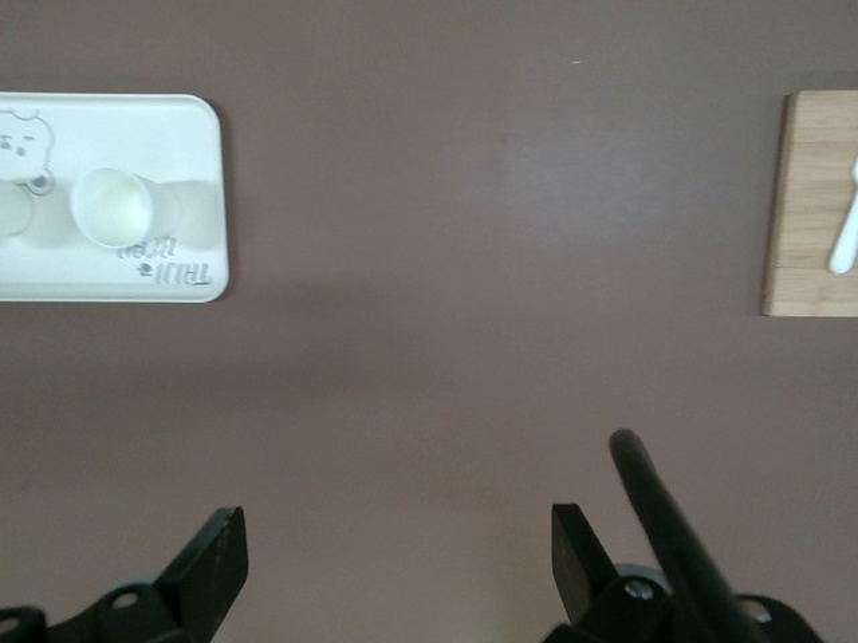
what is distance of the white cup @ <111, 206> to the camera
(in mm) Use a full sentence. By my estimate, the white cup @ <111, 206> is 538 millimeters from the camera.
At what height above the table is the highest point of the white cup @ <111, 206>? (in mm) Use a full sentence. Measured up from the table, the highest point of the white cup @ <111, 206> is at 67 millimeters.
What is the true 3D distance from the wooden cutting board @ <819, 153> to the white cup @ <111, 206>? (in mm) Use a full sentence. The wooden cutting board @ <819, 153> and the white cup @ <111, 206> sit about 747 millimeters from each other.
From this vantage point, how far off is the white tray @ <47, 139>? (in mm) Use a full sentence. In this image, the depth of the white tray @ <47, 139> is roughly 554 millimeters.
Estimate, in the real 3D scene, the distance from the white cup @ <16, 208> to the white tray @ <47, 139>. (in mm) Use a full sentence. The direct distance between the white cup @ <16, 208> and the white tray @ <47, 139> works out to 80 millimeters.
